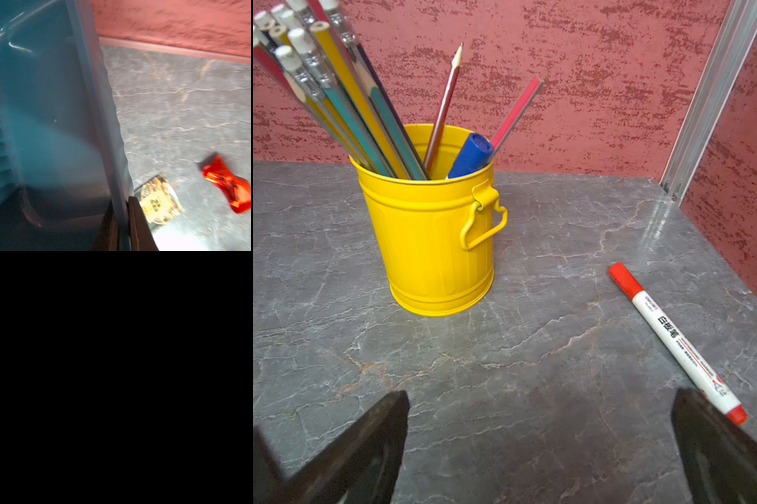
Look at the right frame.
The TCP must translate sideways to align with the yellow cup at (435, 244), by seven centimetres to the left.
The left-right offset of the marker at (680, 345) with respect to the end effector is eleven centimetres to the right.
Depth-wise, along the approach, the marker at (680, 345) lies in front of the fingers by ten centimetres.
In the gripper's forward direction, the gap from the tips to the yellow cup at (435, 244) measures eleven centimetres.
